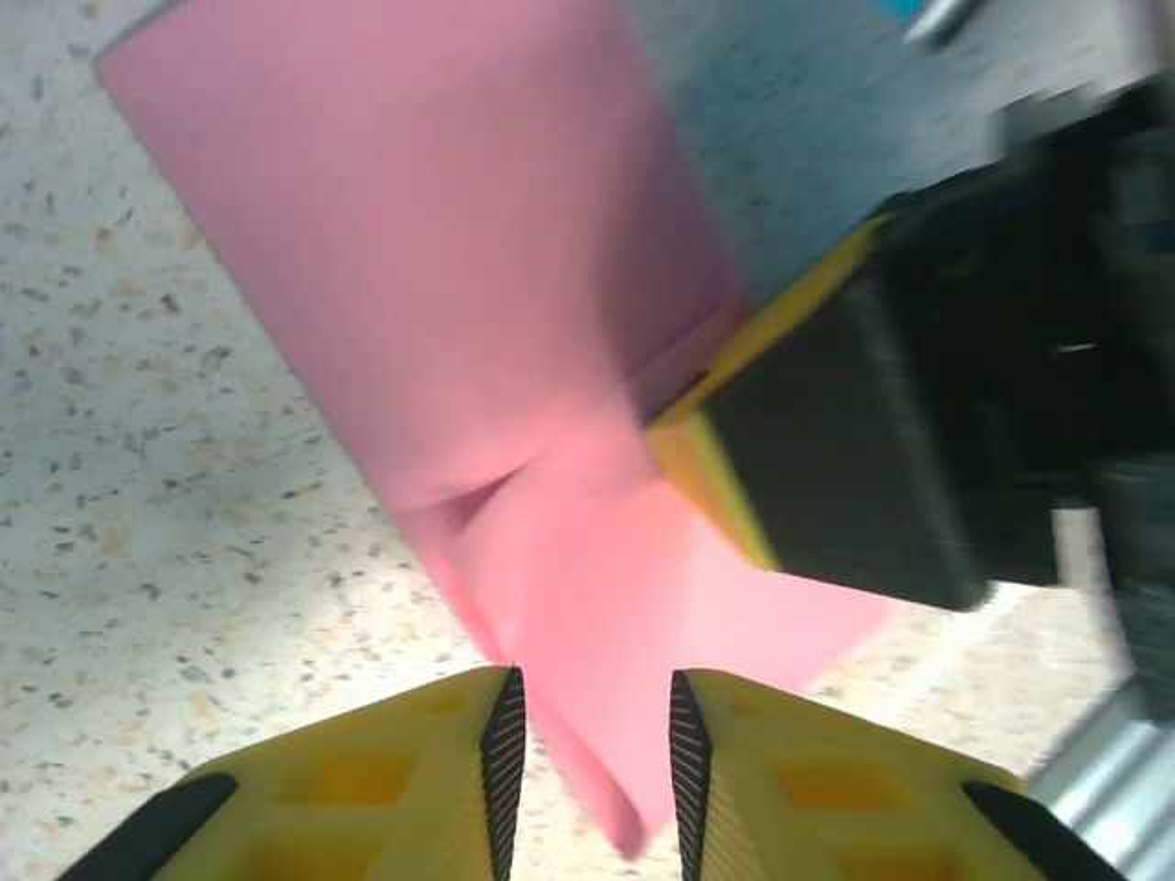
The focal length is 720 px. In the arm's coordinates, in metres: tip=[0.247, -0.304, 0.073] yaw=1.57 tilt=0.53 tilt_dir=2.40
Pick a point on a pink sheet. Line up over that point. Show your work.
Pink sheet: pixel (443, 193)
Where the gripper would land: (487, 575)
Gap right in the image: about -0.008 m
Gap up in the image: about 0.079 m
Image right, in the arm's axes = (cos(yaw), sin(yaw)) = (cos(1.57), sin(1.57)) = (0.001, 1.000)
Image up, in the arm's axes = (-sin(yaw), cos(yaw)) = (-1.000, 0.001)
Move = gap right * image right + gap up * image up = -0.008 * (0.001, 1.000) + 0.079 * (-1.000, 0.001) = (-0.079, -0.008) m
New position = tip + move = (0.247, -0.304) + (-0.079, -0.008) = (0.168, -0.312) m
Length of the move = sqrt((-0.079)^2 + (-0.008)^2) = 0.079 m
Lined up already (within 0.02 m)? 0.079 >= 0.02, so no
